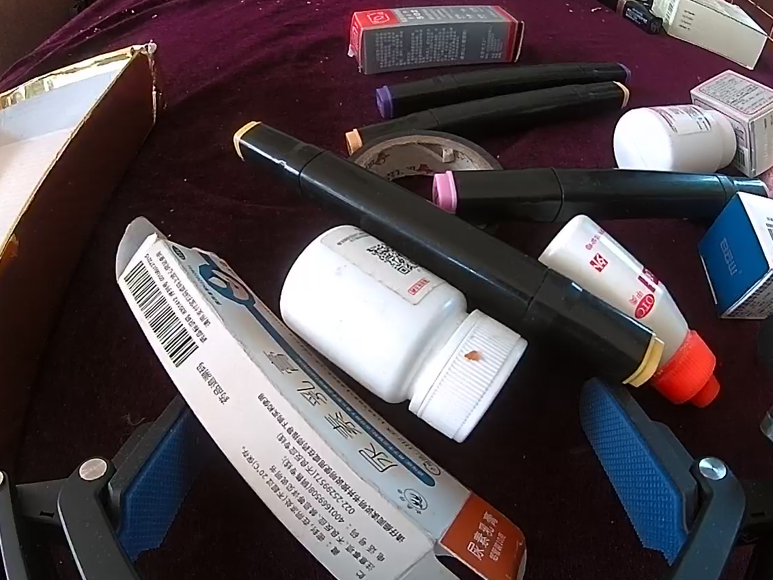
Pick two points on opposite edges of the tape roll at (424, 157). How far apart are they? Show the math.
Physical size ≈ 1.6 cm
Edge pixels: (422, 130), (427, 176)
Apparent size = √((427 - 422)² + (176 - 130)²) = 46 px
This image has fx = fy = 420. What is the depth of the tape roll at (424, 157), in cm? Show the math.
Distance = focal length × physical size / apparent size = 420 × 1.6 / 46 = 14.6 cm
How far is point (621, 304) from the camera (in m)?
0.09
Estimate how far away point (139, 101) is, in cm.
17.6
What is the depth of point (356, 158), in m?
0.14
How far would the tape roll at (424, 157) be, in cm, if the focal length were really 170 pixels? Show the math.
Distance = focal length × physical size / apparent size = 170 × 1.6 / 46 = 5.9 cm
